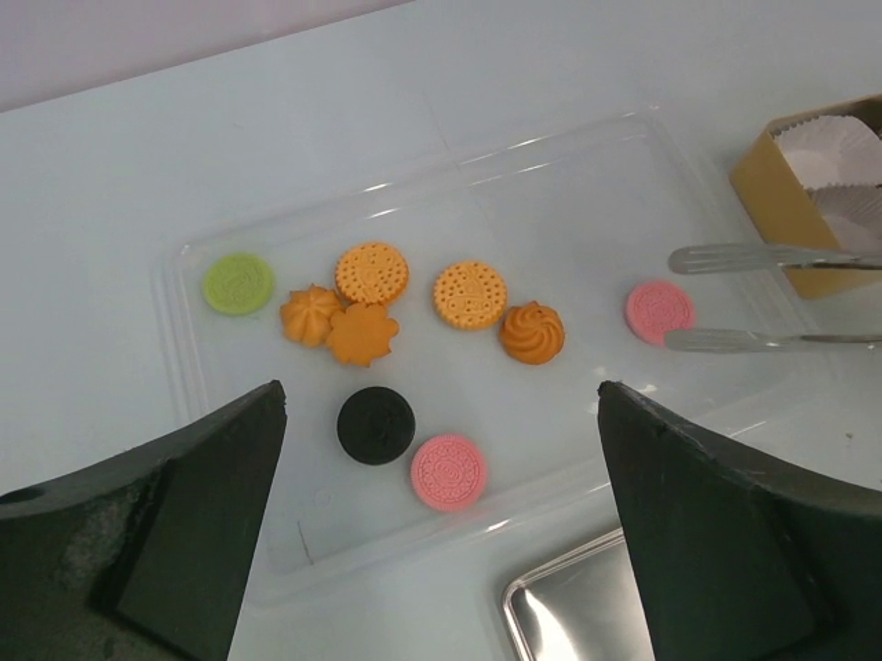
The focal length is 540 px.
Query: If a caption for this image read 'the ridged orange swirl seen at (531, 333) is on the right, the black cookie seen at (375, 420) is on the left', would the caption contain an error?
Result: No
Query: If the picture were flipped upside down, would the pale orange biscuit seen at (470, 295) be above the black cookie seen at (375, 420)?
Result: No
Query: Turned a quarter turn counterclockwise, would the black cookie seen at (375, 420) sit above the ridged orange swirl in the picture?
Result: No
Query: Turn the image a quarter turn anticlockwise: which of the black cookie seen at (375, 420) or the pale orange biscuit is then nearer the left-hand edge?
Result: The pale orange biscuit
Query: Which of the pink cookie seen at (448, 471) or the ridged orange swirl leaves more empty space between itself and the bottom of the image?
Result: The ridged orange swirl
